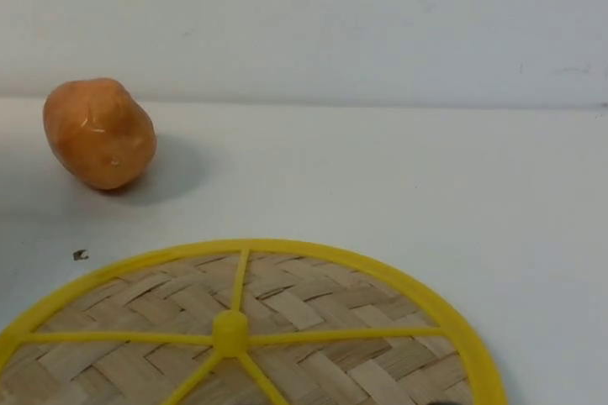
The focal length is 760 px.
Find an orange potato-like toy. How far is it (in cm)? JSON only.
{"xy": [100, 132], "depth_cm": 43.2}
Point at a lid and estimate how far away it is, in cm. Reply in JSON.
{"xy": [147, 366], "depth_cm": 31.4}
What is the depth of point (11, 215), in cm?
44.3
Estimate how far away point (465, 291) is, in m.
0.386
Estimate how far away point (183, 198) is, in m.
0.460
